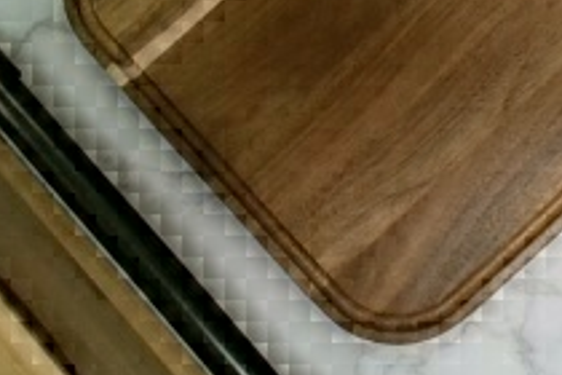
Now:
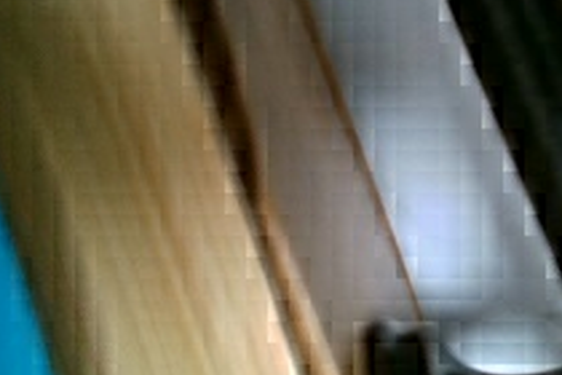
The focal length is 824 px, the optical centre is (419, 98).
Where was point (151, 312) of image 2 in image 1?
out of view
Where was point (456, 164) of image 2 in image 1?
hidden
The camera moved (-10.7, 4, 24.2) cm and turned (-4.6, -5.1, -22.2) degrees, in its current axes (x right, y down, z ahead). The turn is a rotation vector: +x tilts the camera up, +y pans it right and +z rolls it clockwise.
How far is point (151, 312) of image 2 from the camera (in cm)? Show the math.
In image 1: out of view, so can't triangulate
Estimated depth ≈ 11.0 cm
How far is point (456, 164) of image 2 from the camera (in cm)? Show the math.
In image 1: hidden, so can't triangulate
Estimated depth ≈ 23.8 cm
